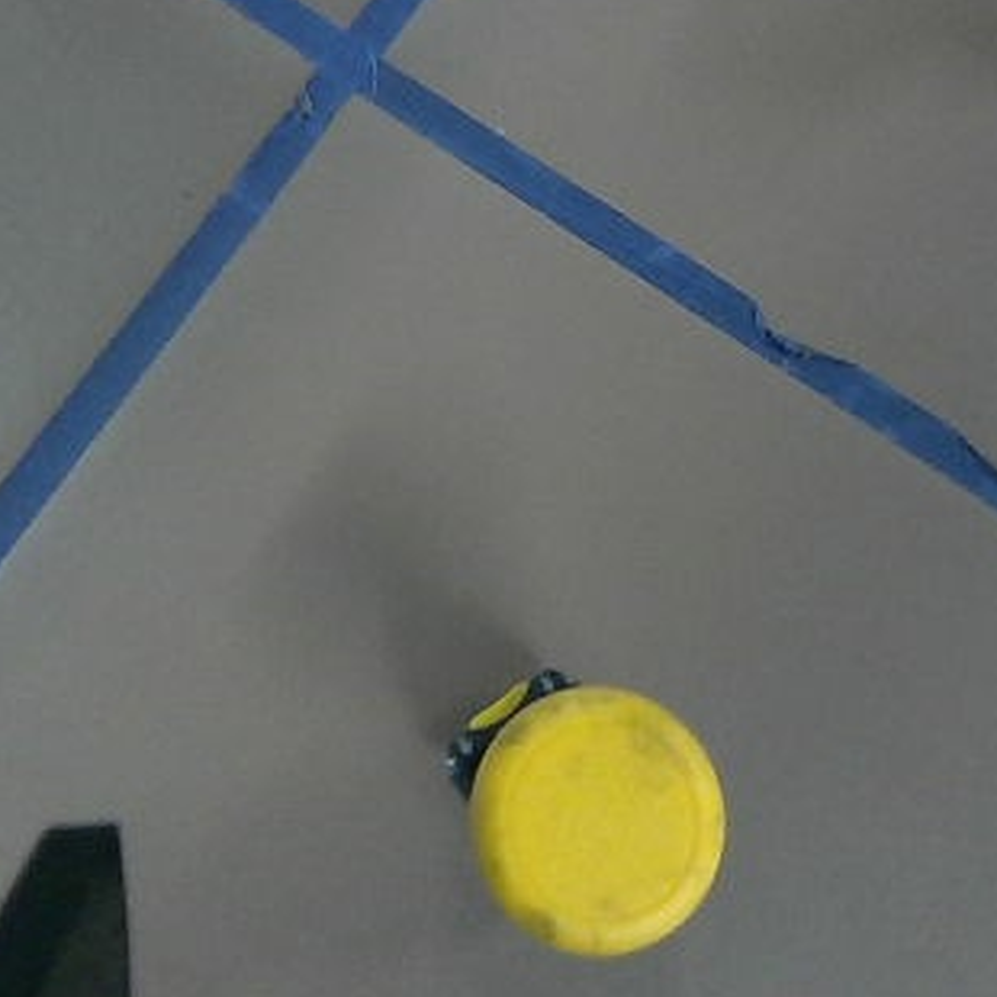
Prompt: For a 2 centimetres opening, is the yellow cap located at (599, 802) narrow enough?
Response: nope

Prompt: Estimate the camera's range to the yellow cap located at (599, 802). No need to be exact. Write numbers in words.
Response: twenty-four centimetres

